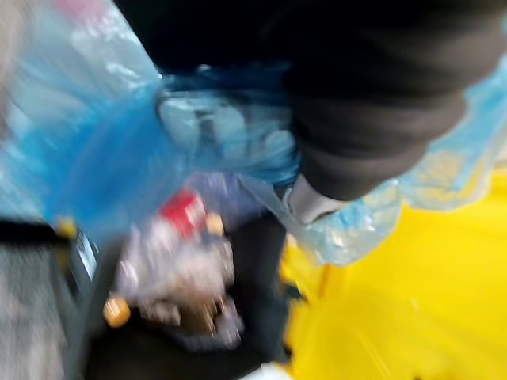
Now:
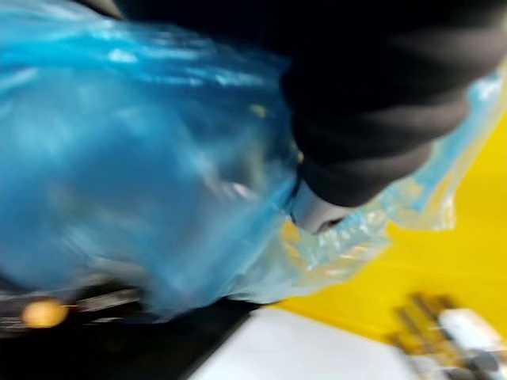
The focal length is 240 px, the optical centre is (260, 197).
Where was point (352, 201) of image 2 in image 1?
on the gripper
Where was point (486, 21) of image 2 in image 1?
on the gripper
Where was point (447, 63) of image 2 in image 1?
on the gripper
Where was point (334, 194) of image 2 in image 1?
on the gripper
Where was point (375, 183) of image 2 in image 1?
on the gripper
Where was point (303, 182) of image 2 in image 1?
on the gripper
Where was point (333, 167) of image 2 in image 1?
on the gripper
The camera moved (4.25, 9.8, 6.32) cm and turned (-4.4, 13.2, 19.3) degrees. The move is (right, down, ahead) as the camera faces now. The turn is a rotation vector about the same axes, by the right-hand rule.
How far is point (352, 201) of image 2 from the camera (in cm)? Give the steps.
Match in image 1: it moves with the camera, so can't triangulate
Estimated depth ≈ 8.0 cm
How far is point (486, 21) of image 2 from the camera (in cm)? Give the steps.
Match in image 1: it moves with the camera, so can't triangulate
Estimated depth ≈ 3.6 cm
